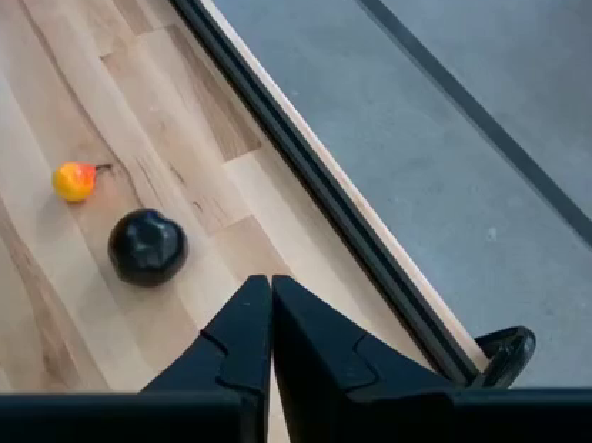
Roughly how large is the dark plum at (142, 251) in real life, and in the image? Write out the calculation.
Actual span ~ 5.6 cm
Endpoints: (119, 275), (173, 221)
Span in pixels = sqrt((173 - 119)**2 + (275 - 221)**2) = 76 px
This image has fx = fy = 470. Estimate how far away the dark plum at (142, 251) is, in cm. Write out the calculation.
Depth = focal length * actual span / span in pixels = 470 * 5.6 / 76 = 34.6 cm
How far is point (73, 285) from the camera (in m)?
0.353
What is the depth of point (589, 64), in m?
1.767
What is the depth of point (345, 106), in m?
1.573
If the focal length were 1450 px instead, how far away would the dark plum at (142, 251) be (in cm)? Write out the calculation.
Depth = focal length * actual span / span in pixels = 1450 * 5.6 / 76 = 106.8 cm
